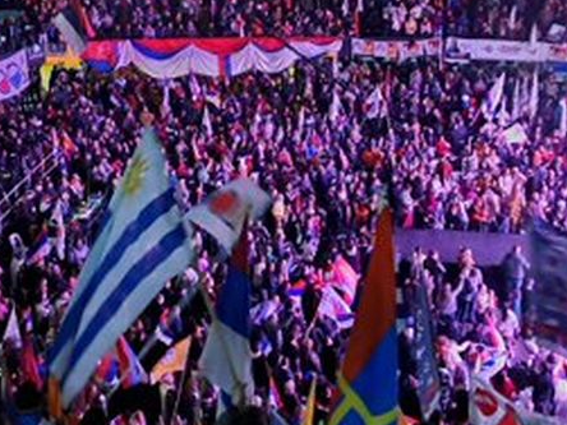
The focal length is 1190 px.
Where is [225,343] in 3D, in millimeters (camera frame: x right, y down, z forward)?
(-366, 823, 7479)

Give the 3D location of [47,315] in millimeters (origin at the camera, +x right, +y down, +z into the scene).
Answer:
(-2933, 1289, 14710)

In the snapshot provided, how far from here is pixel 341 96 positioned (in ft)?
80.6

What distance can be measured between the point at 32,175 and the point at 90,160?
110 cm

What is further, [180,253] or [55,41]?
[55,41]

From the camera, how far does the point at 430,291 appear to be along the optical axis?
54.3ft

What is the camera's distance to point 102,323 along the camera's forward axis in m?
6.88

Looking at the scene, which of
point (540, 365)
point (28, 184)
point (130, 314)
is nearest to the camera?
point (130, 314)

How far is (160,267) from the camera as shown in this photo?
692cm

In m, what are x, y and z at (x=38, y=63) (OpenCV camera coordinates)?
(-5.49, -3.35, 26.37)

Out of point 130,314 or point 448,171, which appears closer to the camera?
point 130,314

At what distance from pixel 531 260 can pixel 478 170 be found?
12.7 m

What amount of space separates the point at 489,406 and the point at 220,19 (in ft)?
64.5

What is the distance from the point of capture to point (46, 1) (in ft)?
93.4

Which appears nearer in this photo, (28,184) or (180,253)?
(180,253)

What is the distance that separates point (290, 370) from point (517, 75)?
15.2 metres

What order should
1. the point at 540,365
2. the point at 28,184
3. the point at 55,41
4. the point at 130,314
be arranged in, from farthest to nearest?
the point at 55,41, the point at 28,184, the point at 540,365, the point at 130,314

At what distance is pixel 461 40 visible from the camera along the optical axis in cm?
2787

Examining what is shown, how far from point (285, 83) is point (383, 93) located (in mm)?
2887

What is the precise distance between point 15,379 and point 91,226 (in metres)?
7.57

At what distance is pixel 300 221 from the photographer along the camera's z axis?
751 inches

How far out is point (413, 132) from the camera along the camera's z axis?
902 inches

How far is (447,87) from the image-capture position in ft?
84.6
